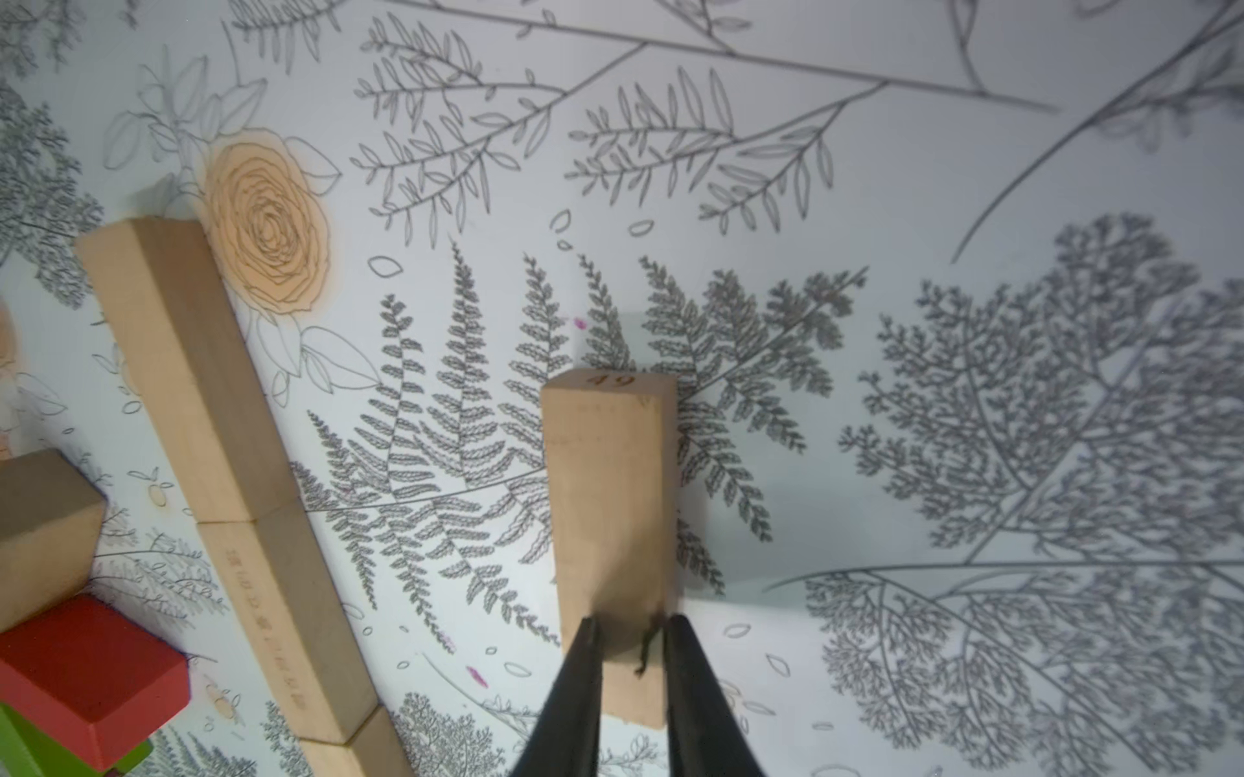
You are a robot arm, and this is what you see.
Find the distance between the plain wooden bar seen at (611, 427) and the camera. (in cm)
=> Depth: 8.3 centimeters.
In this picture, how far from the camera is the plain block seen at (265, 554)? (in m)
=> 0.123 meters, roughly.
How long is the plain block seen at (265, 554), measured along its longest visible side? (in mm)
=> Somewhere around 73 millimeters.
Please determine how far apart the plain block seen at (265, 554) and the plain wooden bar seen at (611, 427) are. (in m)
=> About 0.113 meters.
